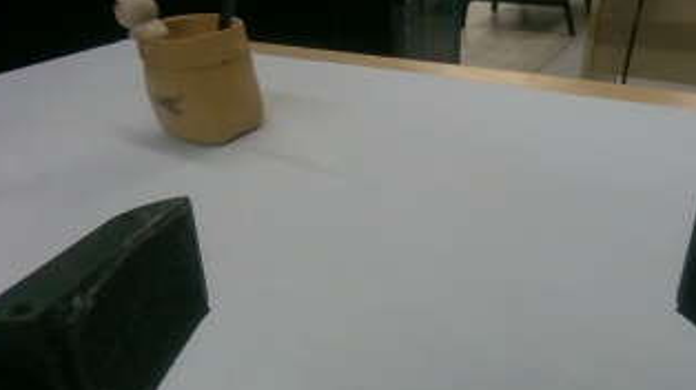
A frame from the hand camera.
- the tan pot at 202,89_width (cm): 7.7
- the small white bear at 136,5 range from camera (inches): 12.6
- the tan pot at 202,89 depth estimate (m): 0.332
